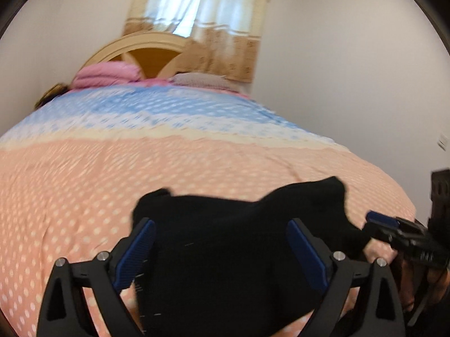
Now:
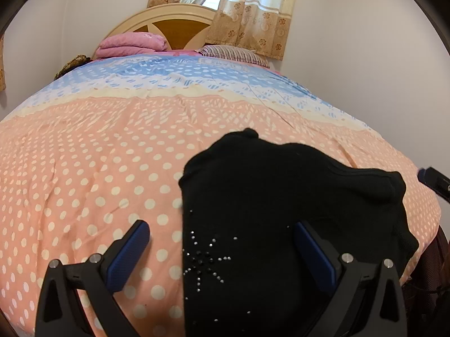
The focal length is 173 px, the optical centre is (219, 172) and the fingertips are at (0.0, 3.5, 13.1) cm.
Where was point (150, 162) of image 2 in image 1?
[121, 207]
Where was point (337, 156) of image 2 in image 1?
[288, 183]
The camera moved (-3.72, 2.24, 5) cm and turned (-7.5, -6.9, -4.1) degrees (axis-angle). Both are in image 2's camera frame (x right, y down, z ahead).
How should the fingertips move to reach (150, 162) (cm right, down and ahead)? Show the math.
Match in image 1: (121, 207)
Lens distortion: too large to triangulate
Depth by eye ~ 19.0 cm
Right of the camera ~ -8.1 cm
Down from the camera ~ -1.1 cm
Offset = (right, down, depth) - fingertips = (-8.1, -1.1, 19.0) - (0.0, 3.5, 13.1) = (-8.1, -4.6, 5.9) cm
Would closing now pinch that exact spot? no
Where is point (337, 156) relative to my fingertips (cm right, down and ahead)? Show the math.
Match in image 1: (288, 183)
Lens distortion: too large to triangulate
Depth by eye ~ 26.8 cm
Right of the camera ~ 21.9 cm
Down from the camera ~ -2.9 cm
Offset = (right, down, depth) - fingertips = (21.9, -2.9, 26.8) - (0.0, 3.5, 13.1) = (21.9, -6.4, 13.7) cm
Would closing now pinch that exact spot? no
